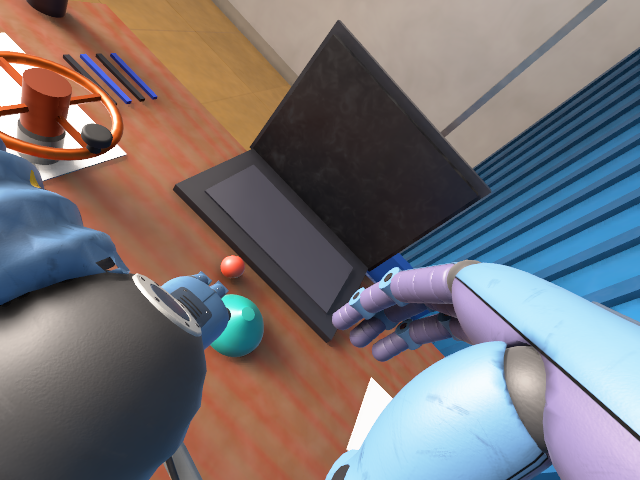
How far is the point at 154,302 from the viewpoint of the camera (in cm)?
12.0

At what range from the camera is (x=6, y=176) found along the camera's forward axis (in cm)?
11.4

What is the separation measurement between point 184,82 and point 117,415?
235.5cm

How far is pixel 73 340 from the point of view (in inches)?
3.80

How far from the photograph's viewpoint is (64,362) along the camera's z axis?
94mm

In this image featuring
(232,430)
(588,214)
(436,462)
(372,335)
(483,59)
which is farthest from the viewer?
(483,59)

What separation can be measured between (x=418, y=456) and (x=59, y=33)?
957mm

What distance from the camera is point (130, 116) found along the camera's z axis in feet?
2.249

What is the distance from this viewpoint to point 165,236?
1.939ft

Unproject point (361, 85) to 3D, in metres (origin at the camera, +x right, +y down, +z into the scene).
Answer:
(0.085, -0.317, 0.678)

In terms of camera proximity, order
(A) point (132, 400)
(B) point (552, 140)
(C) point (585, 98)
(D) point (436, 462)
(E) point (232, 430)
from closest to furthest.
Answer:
(D) point (436, 462)
(A) point (132, 400)
(E) point (232, 430)
(B) point (552, 140)
(C) point (585, 98)

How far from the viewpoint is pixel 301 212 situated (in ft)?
2.764

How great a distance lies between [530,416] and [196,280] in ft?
0.877

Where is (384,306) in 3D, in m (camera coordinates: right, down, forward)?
(0.037, 0.038, 0.189)

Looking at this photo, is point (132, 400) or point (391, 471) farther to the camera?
point (132, 400)

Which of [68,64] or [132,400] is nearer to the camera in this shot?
[132,400]

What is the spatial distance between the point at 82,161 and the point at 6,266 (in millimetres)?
581

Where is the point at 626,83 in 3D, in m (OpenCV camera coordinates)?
(1.505, -0.768, 1.621)

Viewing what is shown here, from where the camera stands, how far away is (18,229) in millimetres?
104

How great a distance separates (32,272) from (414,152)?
692 millimetres

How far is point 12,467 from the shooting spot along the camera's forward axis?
8.5 cm

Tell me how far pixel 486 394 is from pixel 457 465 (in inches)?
0.65

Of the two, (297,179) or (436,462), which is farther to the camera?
(297,179)
